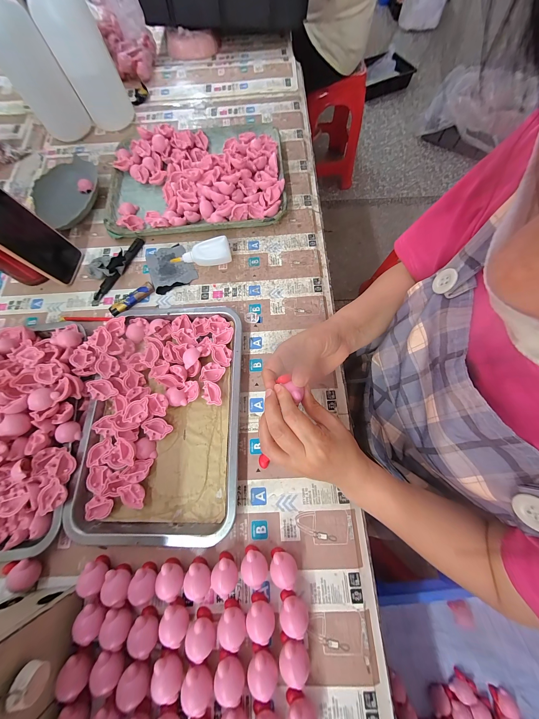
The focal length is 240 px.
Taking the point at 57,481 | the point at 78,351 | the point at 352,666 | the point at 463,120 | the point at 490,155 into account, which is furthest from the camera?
the point at 463,120

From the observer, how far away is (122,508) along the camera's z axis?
11.94 inches

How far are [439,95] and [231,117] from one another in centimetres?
159.1

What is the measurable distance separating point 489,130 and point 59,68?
1.913 metres

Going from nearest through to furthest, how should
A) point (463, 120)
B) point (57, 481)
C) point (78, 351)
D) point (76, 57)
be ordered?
1. point (57, 481)
2. point (78, 351)
3. point (76, 57)
4. point (463, 120)

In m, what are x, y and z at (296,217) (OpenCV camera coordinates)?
(0.052, -0.266, 0.444)

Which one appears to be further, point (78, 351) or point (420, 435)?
point (78, 351)

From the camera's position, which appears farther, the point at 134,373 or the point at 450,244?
the point at 134,373

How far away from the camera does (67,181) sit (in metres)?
0.472

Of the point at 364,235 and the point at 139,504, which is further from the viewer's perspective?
the point at 364,235

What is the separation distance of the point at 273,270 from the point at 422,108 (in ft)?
6.805

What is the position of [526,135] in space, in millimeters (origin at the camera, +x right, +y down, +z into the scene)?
(193, -168, 177)

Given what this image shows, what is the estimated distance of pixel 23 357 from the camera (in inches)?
12.74

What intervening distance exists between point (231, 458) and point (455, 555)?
255mm

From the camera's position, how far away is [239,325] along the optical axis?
14.22 inches

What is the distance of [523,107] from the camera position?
1.229m

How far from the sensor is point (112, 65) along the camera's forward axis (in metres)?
0.462

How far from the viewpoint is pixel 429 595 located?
410 mm

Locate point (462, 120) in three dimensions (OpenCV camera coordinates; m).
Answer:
(1.068, -1.323, 1.307)

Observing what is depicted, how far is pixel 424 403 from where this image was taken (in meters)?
0.251

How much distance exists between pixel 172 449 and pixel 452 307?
36.3 centimetres

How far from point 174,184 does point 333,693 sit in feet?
2.404

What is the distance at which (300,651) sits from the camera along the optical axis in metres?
0.233
